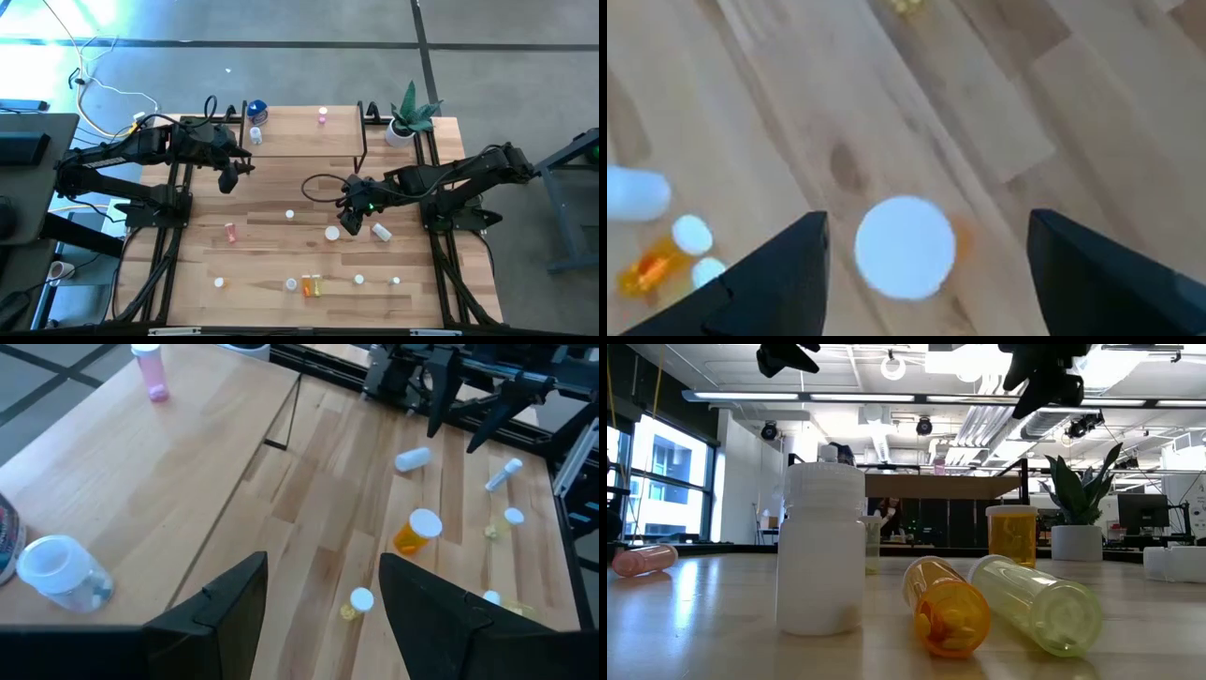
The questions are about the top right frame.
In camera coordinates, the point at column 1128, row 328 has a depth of 7.3cm.
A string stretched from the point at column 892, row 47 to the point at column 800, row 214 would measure 11.8cm.
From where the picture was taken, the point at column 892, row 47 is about 31.5cm away.
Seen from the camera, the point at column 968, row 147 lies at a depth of 29.6cm.
